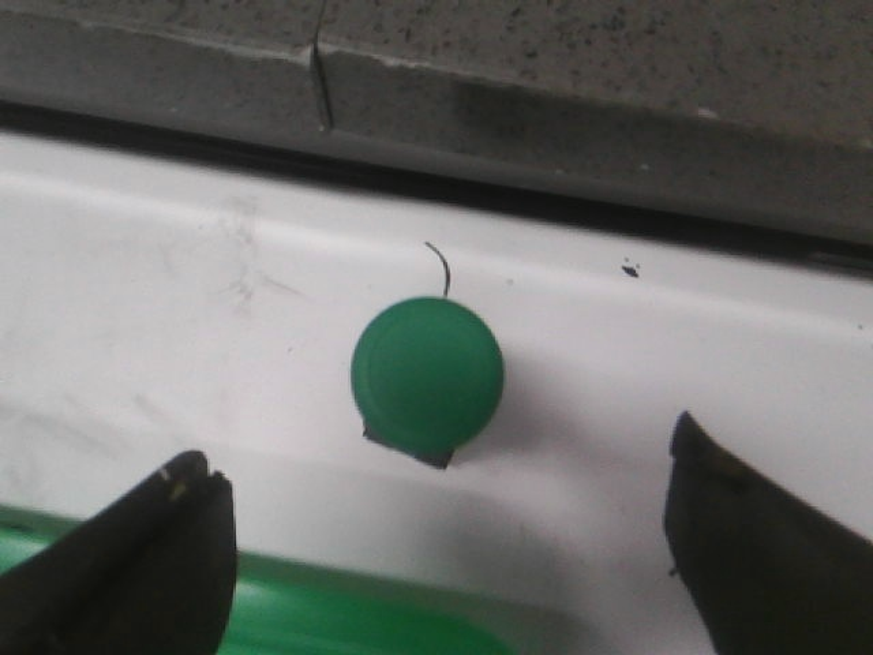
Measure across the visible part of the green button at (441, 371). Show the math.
Actual size ≈ 3.8 cm
Edges: (371, 321), (495, 409)
Apparent size = sqrt((495 - 371)^2 + (409 - 321)^2) = 152 px
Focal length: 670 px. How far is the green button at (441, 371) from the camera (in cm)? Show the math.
Depth = focal length * actual size / apparent size = 670 * 3.8 / 152 = 16.8 cm
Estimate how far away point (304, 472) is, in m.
0.226
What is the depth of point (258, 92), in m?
0.182
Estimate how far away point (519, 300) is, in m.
0.251
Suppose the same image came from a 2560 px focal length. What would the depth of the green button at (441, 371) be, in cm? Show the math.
Depth = focal length * actual size / apparent size = 2560 * 3.8 / 152 = 64.0 cm
